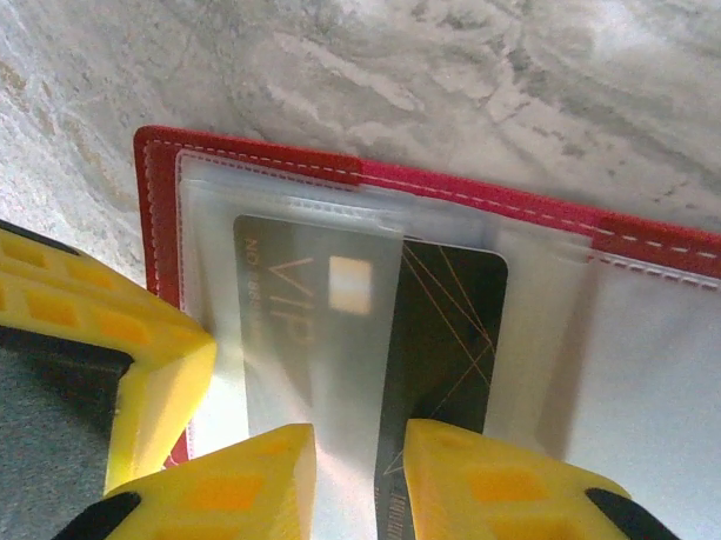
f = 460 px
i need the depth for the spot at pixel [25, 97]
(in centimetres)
13.7 cm
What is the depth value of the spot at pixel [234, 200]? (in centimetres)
9.9 cm
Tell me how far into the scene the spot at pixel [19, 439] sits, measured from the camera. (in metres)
0.064 m
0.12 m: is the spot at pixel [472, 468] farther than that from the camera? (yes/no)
No
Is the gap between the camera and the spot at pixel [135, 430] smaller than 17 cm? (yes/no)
Yes
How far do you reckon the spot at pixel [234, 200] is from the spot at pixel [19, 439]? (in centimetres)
5.6 cm
